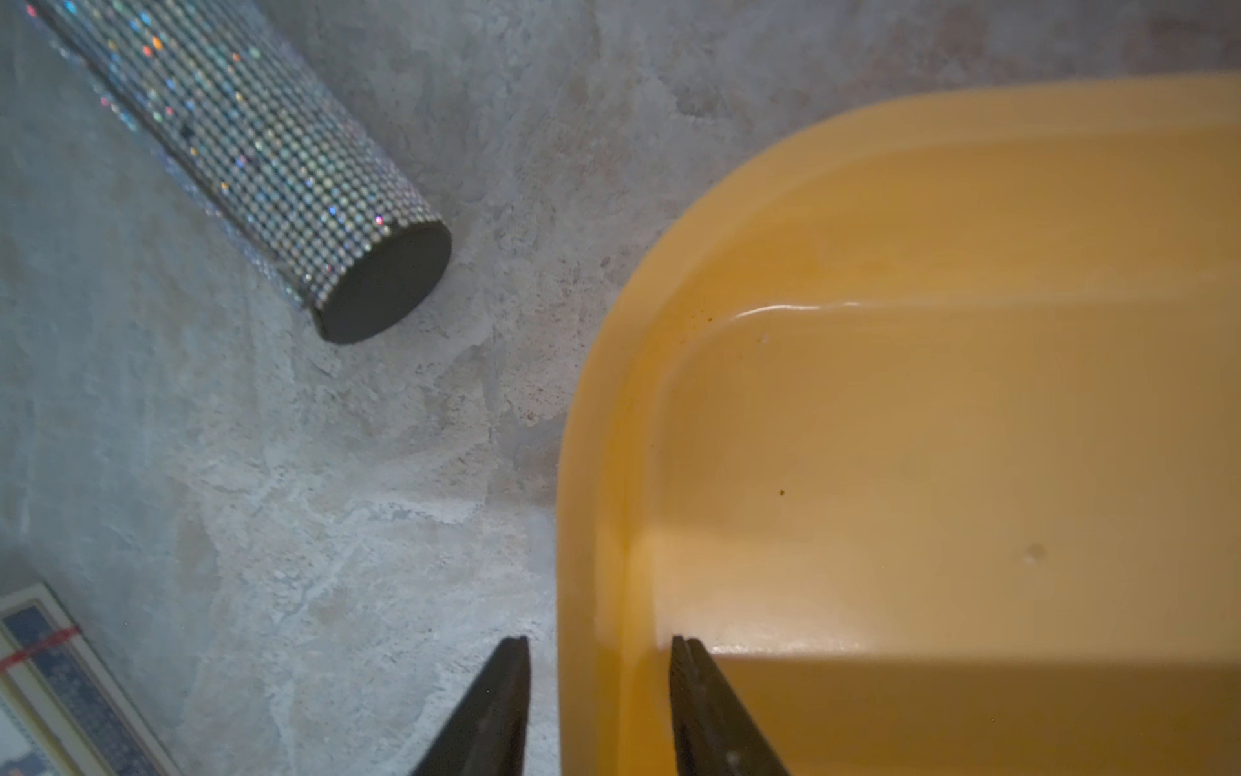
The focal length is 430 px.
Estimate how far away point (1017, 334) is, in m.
0.109
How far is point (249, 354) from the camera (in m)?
0.126
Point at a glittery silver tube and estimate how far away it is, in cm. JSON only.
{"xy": [254, 148], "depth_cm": 8.5}
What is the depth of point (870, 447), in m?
0.116
